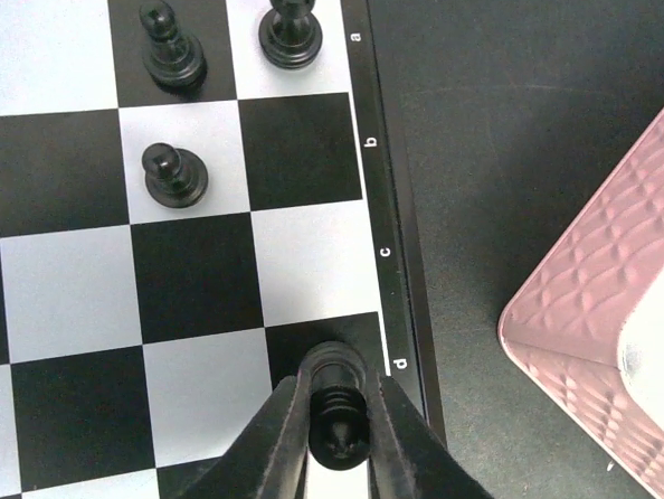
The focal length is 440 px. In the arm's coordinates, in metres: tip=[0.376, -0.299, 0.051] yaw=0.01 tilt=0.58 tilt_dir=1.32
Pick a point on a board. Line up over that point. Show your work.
Board: at (190, 280)
Where the gripper would land: (339, 399)
Offset right in the image ~ -0.036 m
Offset up in the image ~ 0.026 m
Image right, in the arm's axes = (cos(yaw), sin(yaw)) = (cos(0.01), sin(0.01)) = (1.000, 0.010)
Image up, in the arm's axes = (-sin(yaw), cos(yaw)) = (-0.010, 1.000)
Move = offset right * image right + offset up * image up = -0.036 * (1.000, 0.010) + 0.026 * (-0.010, 1.000) = (-0.036, 0.026) m
New position = tip + move = (0.376, -0.299) + (-0.036, 0.026) = (0.340, -0.273) m
Length of the move = sqrt((-0.036)**2 + 0.026**2) = 0.044 m
Already lined up (within 0.02 m)? 0.044 >= 0.02, so no
